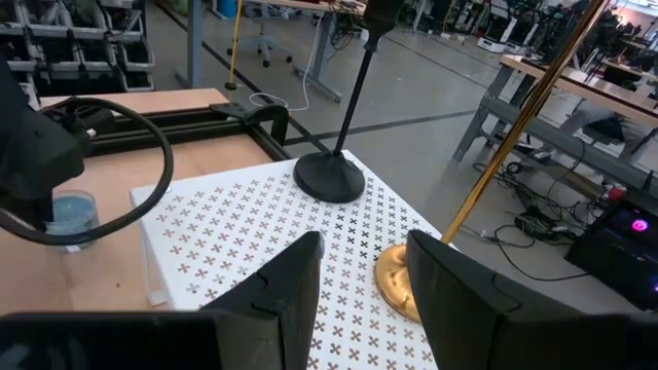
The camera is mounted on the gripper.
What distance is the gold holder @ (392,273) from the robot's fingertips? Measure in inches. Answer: roughly 5.3in
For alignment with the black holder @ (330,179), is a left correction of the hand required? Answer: yes
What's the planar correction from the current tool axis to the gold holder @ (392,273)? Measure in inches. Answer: 1.3in to the right, 3.3in down
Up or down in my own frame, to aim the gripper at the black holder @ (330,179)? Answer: down
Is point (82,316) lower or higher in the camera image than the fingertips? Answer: lower
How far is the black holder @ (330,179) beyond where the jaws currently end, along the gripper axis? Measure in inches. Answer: roughly 7.3in
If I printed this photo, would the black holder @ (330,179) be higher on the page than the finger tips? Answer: yes
